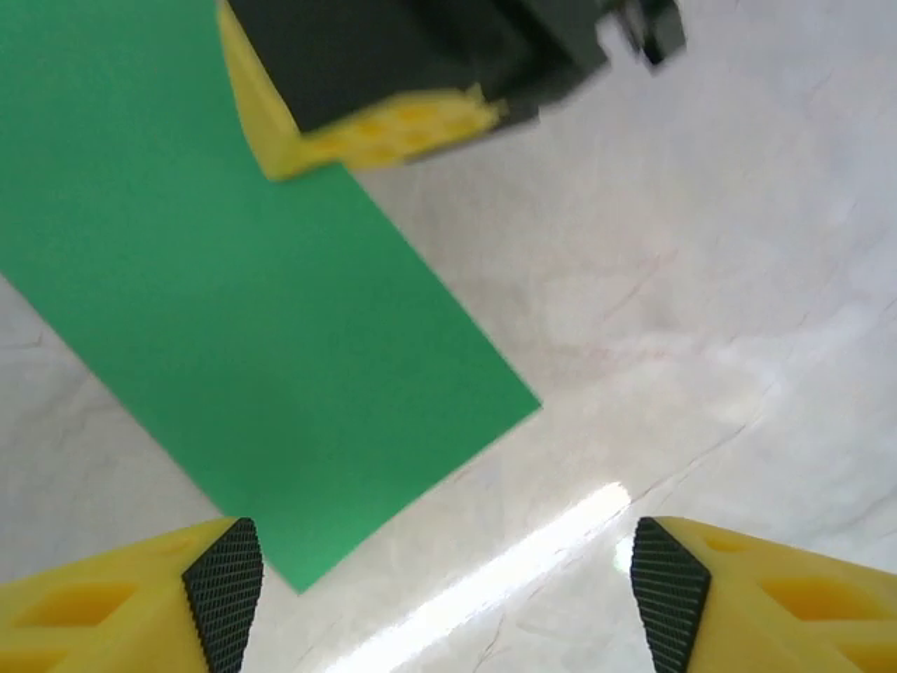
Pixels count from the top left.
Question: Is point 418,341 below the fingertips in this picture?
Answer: no

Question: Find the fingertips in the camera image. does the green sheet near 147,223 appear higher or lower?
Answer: higher

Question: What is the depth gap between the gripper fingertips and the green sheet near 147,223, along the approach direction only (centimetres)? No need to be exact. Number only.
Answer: 8

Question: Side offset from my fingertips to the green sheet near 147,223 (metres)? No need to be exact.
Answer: left by 0.08

